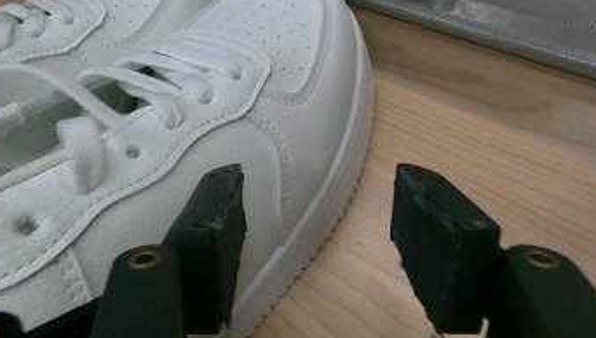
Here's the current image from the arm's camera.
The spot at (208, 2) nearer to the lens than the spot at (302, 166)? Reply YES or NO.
NO
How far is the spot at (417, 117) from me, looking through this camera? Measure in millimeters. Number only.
191
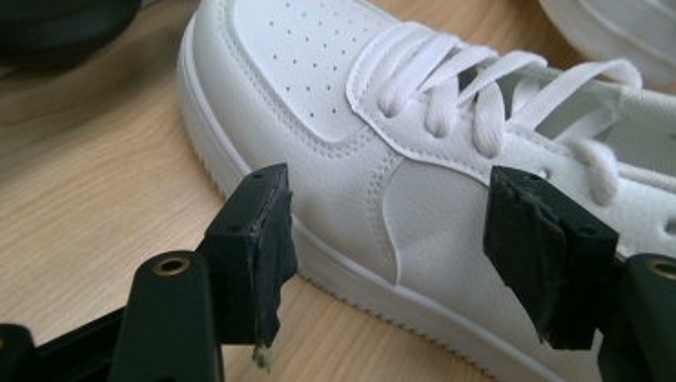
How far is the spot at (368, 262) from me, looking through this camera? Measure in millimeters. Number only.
137
